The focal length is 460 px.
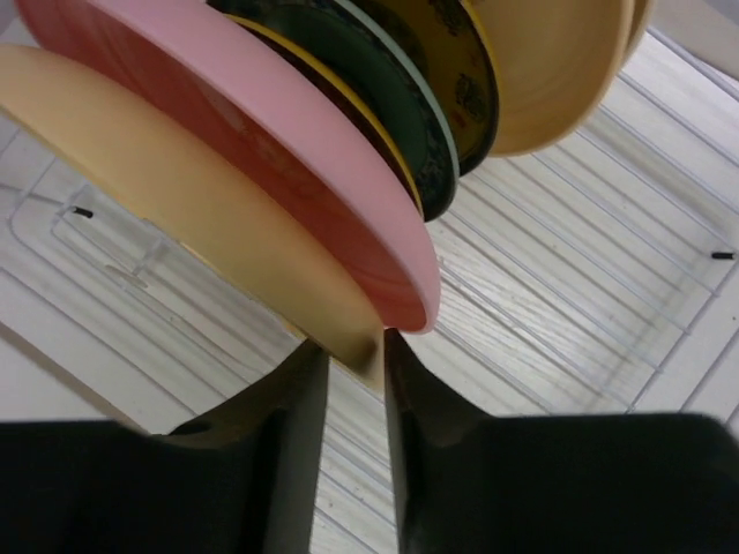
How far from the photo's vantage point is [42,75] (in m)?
0.104

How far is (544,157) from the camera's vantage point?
309 mm

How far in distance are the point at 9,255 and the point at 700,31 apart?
1.621ft

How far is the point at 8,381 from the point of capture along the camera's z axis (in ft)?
0.993

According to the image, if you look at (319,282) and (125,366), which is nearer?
(319,282)

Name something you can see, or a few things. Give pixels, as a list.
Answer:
- teal-green patterned plate (387, 85)
- pink plate (266, 127)
- brown-gold patterned plate (456, 64)

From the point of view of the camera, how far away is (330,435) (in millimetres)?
304

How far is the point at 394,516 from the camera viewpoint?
0.993ft

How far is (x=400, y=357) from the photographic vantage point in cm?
11.5

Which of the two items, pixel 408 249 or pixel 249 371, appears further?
pixel 249 371

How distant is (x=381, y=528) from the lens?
11.93 inches

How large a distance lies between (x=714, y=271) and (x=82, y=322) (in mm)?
430

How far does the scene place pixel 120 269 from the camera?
30.6cm

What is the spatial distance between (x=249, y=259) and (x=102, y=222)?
0.820 ft

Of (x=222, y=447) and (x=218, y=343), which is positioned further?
(x=218, y=343)

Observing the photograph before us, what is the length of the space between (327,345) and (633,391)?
0.873 ft

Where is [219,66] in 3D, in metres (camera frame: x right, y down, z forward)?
(-0.035, -0.050, 0.105)

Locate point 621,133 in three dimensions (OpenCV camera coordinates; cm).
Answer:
(17.2, -10.1, 31.1)
